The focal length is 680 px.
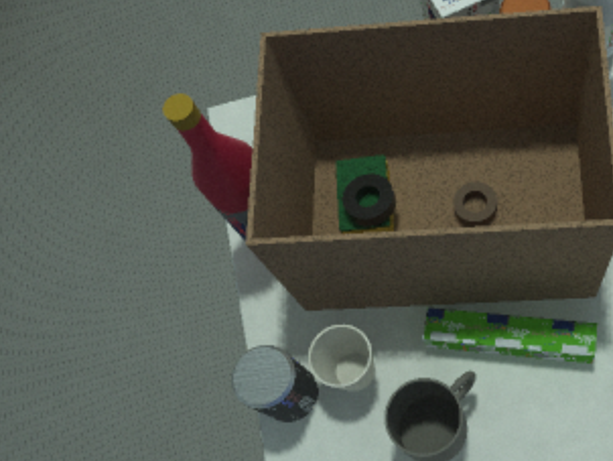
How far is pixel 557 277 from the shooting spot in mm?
756

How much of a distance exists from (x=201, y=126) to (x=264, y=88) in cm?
11.4

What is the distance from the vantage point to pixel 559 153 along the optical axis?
0.91 m

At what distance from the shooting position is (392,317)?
0.88m

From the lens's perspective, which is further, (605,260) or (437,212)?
(437,212)

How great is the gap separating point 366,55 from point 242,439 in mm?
986

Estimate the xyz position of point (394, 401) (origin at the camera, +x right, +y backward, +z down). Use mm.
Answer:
(98, -746, 191)

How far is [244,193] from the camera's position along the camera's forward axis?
0.80 meters

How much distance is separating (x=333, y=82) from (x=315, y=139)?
0.443ft

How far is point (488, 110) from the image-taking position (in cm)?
90.8

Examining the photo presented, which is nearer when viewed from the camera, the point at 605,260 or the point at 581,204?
the point at 605,260

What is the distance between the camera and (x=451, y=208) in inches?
36.00

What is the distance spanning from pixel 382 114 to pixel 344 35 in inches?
6.17

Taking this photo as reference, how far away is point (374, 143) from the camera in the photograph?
0.99m

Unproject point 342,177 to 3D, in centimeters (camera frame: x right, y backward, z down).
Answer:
(5.0, -93.8, -7.0)

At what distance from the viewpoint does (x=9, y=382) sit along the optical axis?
5.711 ft

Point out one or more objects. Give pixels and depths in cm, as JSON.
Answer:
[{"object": "can", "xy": [275, 384], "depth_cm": 76.6}, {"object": "cup", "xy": [342, 358], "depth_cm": 86.7}]
